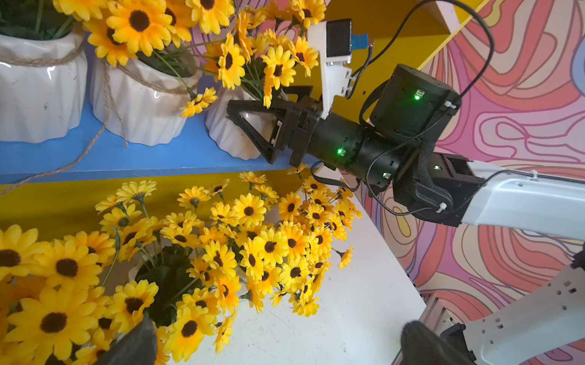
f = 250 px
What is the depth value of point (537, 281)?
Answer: Approximately 62.3 cm.
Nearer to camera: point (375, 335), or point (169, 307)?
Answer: That's point (169, 307).
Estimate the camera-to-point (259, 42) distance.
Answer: The depth is 22.9 cm.
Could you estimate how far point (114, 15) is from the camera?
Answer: The camera is 14.8 cm from point (114, 15).
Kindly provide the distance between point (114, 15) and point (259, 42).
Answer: It's about 11.4 cm.
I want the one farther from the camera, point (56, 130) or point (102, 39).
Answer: Point (56, 130) sits farther back.
